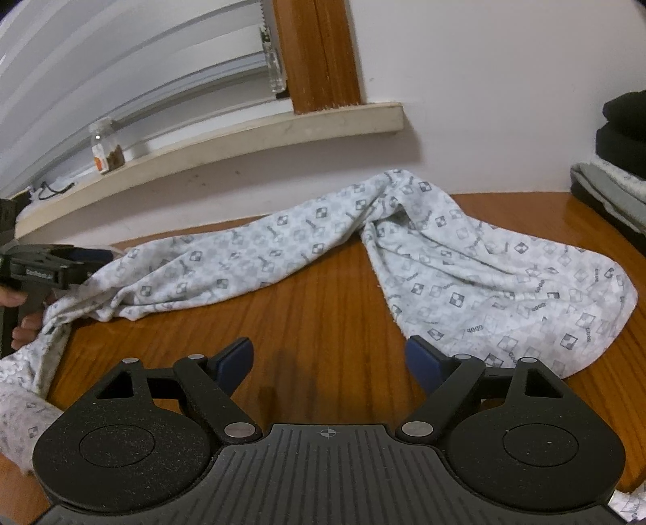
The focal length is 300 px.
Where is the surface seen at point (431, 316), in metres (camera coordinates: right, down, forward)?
(0.063, 0.030, 0.183)

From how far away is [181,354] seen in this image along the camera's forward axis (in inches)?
7.60

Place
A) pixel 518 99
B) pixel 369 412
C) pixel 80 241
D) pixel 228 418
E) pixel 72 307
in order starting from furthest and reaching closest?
pixel 80 241 > pixel 518 99 > pixel 72 307 > pixel 369 412 > pixel 228 418

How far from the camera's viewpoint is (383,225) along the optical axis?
0.874 ft

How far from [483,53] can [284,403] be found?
1.230 feet

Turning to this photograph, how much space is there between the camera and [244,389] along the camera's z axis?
6.45 inches

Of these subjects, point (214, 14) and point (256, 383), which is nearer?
point (256, 383)

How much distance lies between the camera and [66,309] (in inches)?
8.68

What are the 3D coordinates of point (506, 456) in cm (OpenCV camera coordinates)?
(3.5, 3.7, 4.5)

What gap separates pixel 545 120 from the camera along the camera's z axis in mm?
278

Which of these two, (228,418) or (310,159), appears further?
(310,159)

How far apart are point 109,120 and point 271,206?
311 millimetres

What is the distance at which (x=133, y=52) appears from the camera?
304 millimetres

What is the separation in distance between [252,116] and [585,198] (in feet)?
1.524

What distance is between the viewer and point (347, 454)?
0.050 metres

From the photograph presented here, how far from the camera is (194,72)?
13.02 inches

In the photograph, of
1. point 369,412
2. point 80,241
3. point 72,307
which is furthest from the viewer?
point 80,241

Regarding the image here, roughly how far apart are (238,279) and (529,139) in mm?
360

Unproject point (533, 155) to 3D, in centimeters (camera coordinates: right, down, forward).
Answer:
(25.1, -13.8, 30.5)

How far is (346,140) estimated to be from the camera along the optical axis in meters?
0.321

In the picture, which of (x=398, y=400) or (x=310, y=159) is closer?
(x=398, y=400)

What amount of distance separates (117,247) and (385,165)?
0.402 meters

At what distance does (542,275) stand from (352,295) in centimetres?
14.1
